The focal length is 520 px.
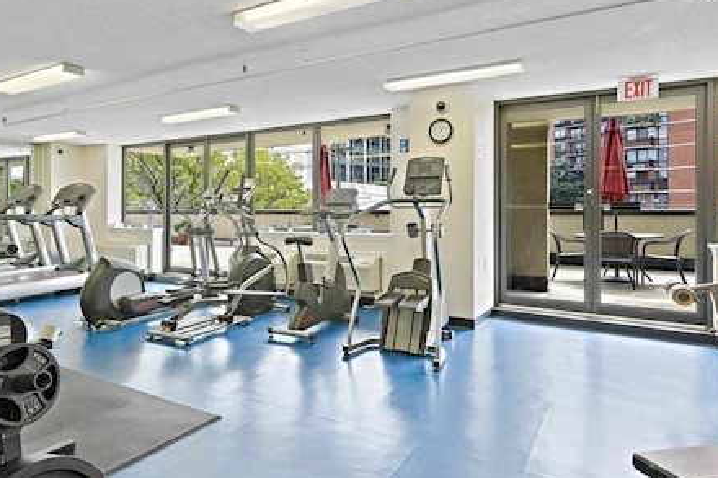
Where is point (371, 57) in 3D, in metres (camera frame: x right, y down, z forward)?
(0.09, -1.48, 4.22)

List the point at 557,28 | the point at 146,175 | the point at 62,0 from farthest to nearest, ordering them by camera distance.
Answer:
1. the point at 146,175
2. the point at 557,28
3. the point at 62,0

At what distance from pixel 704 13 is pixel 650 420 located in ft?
8.22

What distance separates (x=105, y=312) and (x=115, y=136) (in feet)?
13.7

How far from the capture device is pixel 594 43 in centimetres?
401

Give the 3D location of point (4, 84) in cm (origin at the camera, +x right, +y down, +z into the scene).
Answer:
(-342, -149, 458)

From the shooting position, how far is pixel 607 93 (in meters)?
5.71

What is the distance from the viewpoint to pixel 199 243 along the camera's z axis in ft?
20.5

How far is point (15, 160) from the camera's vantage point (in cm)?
873

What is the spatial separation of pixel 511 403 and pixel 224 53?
3257 millimetres

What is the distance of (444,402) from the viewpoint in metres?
3.50

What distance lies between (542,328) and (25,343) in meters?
5.04

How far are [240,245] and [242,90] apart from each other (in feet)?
6.28

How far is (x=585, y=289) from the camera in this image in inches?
234

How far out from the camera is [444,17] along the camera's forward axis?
3.39 meters

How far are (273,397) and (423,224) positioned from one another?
6.82 ft

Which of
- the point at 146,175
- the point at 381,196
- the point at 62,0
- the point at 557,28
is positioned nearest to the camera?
the point at 62,0

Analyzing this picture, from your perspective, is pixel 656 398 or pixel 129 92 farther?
pixel 129 92

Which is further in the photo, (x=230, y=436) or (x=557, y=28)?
(x=557, y=28)

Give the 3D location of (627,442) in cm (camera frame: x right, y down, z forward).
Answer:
(140, 107, 304)

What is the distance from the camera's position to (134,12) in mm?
3068

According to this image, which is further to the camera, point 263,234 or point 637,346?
point 263,234

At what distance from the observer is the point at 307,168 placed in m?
7.50
